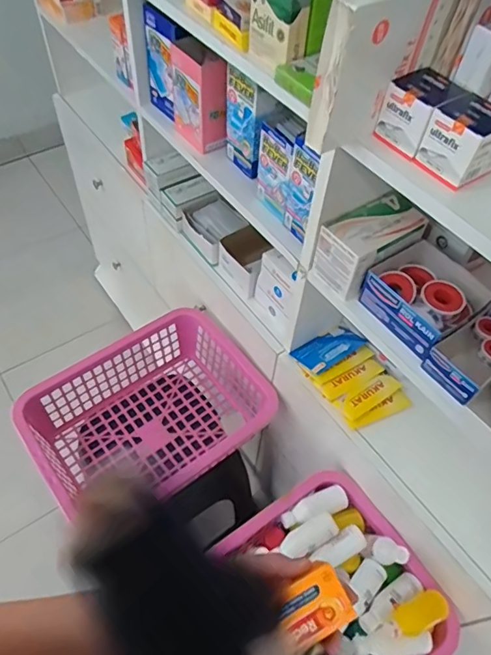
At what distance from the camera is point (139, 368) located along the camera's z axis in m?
1.05

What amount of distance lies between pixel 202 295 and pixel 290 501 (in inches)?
18.66

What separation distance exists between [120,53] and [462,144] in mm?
706

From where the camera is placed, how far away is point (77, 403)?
0.99m

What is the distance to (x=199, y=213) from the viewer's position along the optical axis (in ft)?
3.26

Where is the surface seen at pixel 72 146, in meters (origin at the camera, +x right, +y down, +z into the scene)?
(-0.514, -0.537, 1.463)

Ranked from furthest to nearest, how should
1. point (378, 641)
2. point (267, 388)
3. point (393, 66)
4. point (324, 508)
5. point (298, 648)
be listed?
point (267, 388)
point (324, 508)
point (378, 641)
point (393, 66)
point (298, 648)

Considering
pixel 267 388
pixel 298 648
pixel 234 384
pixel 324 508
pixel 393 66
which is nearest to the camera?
pixel 298 648

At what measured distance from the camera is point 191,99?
0.80 metres

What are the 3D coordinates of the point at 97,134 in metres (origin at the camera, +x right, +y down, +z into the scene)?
(-0.424, -0.552, 1.409)

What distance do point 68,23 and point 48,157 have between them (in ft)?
3.73

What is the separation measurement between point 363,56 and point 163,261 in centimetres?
81.4

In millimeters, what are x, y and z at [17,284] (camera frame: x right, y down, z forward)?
(-889, -169, 1925)

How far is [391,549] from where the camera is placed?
2.451 feet

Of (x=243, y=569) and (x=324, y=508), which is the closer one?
(x=243, y=569)

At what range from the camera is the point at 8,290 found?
1.89 m

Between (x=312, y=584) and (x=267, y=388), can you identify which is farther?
(x=267, y=388)

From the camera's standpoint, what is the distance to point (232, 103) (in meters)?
0.75

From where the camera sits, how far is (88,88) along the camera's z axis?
126.1 cm

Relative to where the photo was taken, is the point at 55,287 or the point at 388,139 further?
the point at 55,287

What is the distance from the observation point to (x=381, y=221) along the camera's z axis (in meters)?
0.64

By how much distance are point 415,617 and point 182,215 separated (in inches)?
31.58
